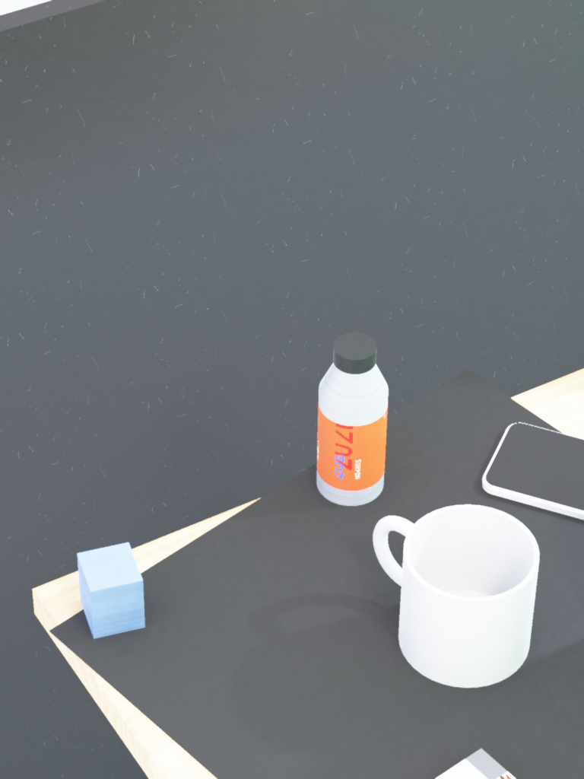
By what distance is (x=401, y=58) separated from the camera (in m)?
1.935

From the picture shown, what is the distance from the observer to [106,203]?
73.14 inches

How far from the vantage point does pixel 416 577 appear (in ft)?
4.965

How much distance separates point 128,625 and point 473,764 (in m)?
0.260

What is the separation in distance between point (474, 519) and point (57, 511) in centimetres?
57.1

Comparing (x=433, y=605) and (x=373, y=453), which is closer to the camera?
(x=433, y=605)

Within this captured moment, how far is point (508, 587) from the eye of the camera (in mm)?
1594

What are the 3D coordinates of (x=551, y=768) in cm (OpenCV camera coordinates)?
(16.7, 24.3, 150.1)

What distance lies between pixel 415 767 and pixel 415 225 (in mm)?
683

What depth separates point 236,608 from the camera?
1.605 metres

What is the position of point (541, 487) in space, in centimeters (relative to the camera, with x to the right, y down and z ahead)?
(18.0, 7.0, 168.7)

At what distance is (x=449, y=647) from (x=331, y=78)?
0.570 meters

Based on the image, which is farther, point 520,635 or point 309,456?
point 309,456

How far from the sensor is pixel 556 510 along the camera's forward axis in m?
1.676

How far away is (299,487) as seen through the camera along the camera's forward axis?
5.566 feet

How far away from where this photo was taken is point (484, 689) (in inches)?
61.09

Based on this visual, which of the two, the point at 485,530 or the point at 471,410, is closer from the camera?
the point at 485,530
